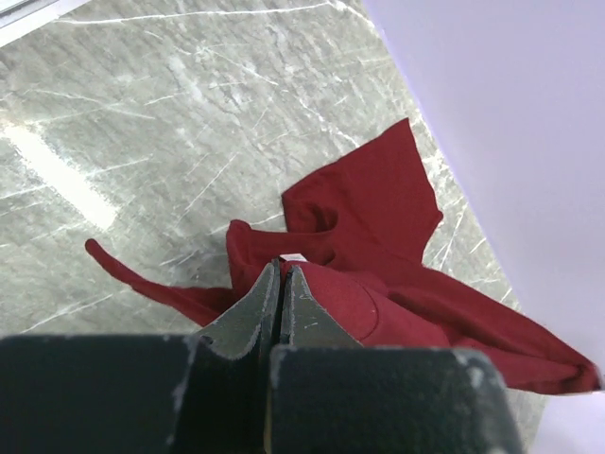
Q: Let me know the depth of the surface at column 370, row 150. Use centimetres. Answer in a sentence.
A: Measured from the camera, the surface at column 370, row 150 is 52.6 cm away.
Q: Please determine how far apart the surface at column 241, row 184 and the surface at column 393, row 156 are. Use centimetres. Answer in a sentence.
A: The surface at column 393, row 156 lies at a distance from the surface at column 241, row 184 of about 25.8 cm.
Q: Estimate the camera's range to the surface at column 468, row 123. Use centimetres. Answer in a sentence.
A: Measured from the camera, the surface at column 468, row 123 is 57.3 cm away.
Q: Which has the lower depth value, the surface at column 241, row 184 or the surface at column 16, row 99? Answer in a sentence.
A: Of the surface at column 241, row 184 and the surface at column 16, row 99, the lower depth value goes to the surface at column 16, row 99.
Q: In this picture, how far from the camera is the surface at column 393, row 156? Use centimetres. Answer in a sentence.
A: The surface at column 393, row 156 lies at roughly 55.4 cm from the camera.
Q: camera to the surface at column 267, row 227 distance pls
Use centimetres. Answer in a sentence.
A: The surface at column 267, row 227 appears at a camera distance of 42.7 cm.
